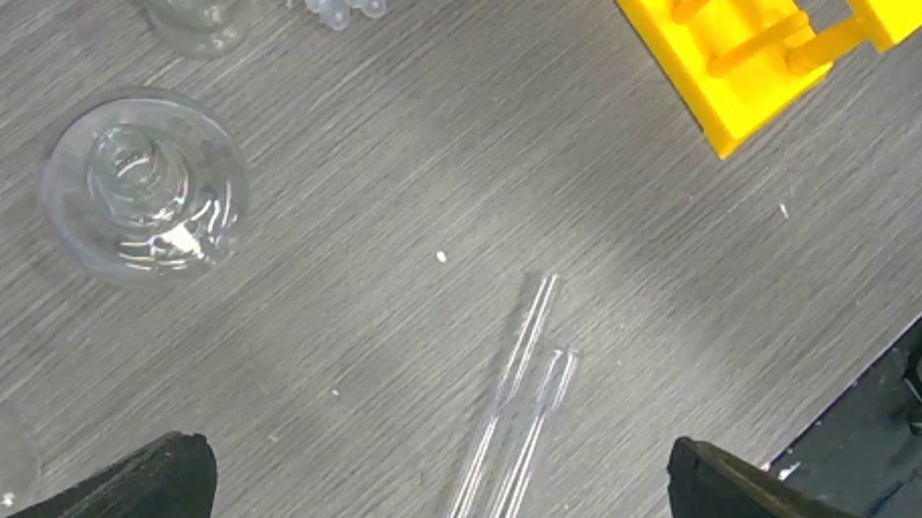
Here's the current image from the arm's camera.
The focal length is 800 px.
Verify: width of the glassware at x=142, y=179 > 6 inches?
(A) Yes
(B) No
B
What's the range from the camera to the glassware at x=142, y=179?
(A) 11.0 inches
(B) 51.2 inches
(C) 23.8 inches
A
